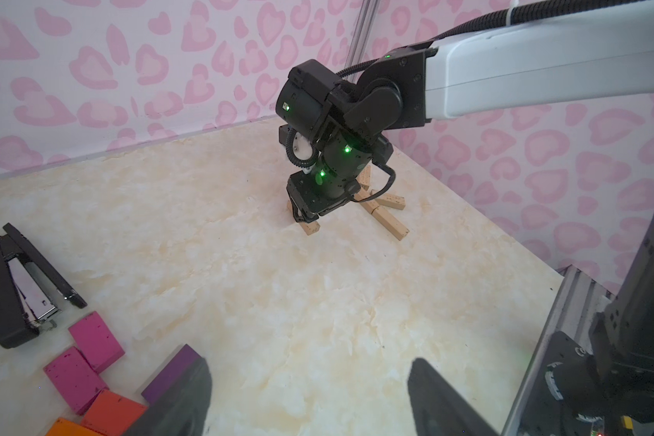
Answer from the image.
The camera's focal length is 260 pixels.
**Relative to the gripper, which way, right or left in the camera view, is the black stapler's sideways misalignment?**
left

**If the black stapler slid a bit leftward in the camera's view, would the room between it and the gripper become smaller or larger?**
larger

